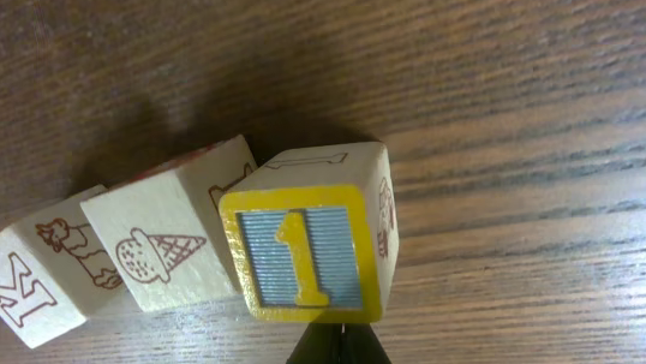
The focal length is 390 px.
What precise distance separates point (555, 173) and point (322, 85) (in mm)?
59

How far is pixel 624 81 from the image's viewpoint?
7.8 cm

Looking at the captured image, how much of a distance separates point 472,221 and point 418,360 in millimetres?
49

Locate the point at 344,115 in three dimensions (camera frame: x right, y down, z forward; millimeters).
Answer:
(5, -16, 97)

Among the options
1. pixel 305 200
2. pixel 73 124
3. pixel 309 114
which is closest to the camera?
pixel 305 200

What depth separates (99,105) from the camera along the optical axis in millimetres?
117

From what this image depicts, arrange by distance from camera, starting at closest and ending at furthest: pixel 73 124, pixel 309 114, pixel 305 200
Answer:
pixel 305 200, pixel 309 114, pixel 73 124

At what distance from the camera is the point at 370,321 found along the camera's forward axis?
0.08 metres

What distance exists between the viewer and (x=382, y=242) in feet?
0.27

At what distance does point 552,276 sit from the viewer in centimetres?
9.6

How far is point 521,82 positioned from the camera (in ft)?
0.28

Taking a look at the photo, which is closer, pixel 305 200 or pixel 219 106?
pixel 305 200

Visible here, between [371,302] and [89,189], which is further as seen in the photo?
[89,189]

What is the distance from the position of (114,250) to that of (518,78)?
0.10m

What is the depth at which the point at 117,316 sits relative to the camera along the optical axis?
147mm

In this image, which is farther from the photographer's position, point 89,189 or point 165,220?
point 89,189

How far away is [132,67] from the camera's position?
0.358ft

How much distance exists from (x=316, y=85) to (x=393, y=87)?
0.75 inches

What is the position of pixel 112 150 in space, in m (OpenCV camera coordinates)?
(-0.064, -0.010, 0.121)

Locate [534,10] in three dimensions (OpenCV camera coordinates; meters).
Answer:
(0.044, -0.036, 0.079)

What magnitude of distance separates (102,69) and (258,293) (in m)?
0.08

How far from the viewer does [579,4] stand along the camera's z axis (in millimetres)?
76

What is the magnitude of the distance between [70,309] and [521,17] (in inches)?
5.04
